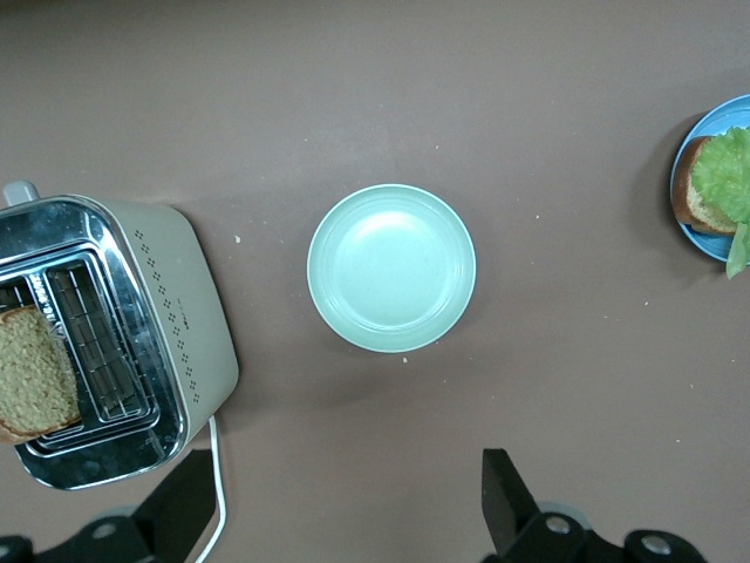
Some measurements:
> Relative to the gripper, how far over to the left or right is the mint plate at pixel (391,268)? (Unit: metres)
right by 0.026 metres
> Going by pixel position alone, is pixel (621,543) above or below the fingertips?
below
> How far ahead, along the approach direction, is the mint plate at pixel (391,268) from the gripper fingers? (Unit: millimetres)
394 millimetres
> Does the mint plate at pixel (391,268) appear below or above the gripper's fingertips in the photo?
above
